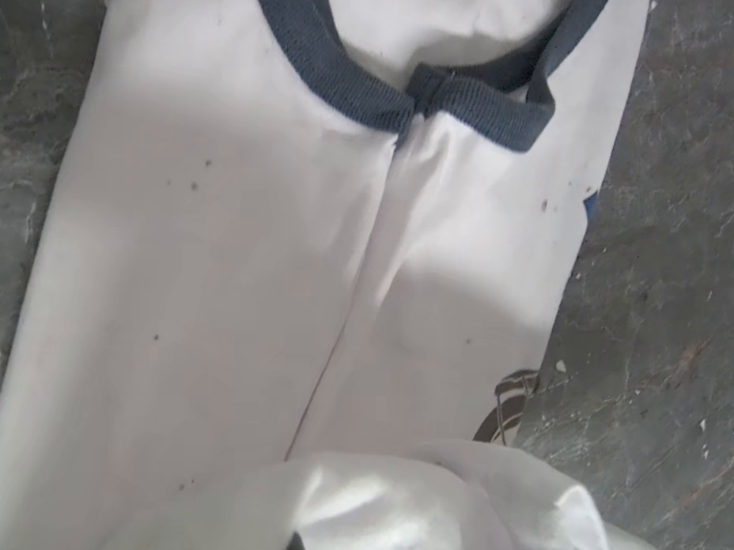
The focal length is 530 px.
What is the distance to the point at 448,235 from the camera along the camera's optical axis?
243 millimetres

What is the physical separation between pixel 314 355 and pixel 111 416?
0.263ft

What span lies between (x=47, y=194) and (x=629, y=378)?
0.324 metres

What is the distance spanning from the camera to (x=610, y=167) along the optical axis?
0.302 m

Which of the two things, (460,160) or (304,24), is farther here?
(460,160)

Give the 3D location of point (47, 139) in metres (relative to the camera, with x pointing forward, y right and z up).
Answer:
(0.145, -0.097, 0.039)

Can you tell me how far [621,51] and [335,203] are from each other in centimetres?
17.5

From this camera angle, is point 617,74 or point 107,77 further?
point 617,74

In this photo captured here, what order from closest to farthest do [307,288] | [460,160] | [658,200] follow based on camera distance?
1. [307,288]
2. [460,160]
3. [658,200]

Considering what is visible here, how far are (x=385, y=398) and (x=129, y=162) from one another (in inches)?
5.58

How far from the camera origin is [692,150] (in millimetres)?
342

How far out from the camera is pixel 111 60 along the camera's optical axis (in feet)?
0.501

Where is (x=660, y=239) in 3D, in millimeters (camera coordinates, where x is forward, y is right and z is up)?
(339, 159, 19)

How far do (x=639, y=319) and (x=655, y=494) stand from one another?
0.387 feet

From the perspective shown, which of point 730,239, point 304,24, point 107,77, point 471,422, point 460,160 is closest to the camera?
point 107,77

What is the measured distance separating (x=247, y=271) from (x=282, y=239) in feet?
0.059

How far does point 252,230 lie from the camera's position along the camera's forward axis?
7.47 inches

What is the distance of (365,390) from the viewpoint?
0.231 meters

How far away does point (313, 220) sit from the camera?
0.204 metres

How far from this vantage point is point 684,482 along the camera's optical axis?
402mm

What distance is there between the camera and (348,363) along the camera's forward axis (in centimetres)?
22.3

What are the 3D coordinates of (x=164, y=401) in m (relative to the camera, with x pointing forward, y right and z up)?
(0.180, -0.073, -0.042)

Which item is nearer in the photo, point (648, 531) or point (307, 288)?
point (307, 288)
